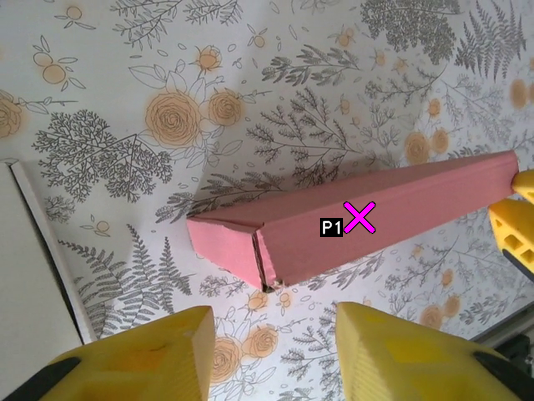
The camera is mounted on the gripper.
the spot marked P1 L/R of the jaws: Right.
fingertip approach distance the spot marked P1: 0.064 metres.
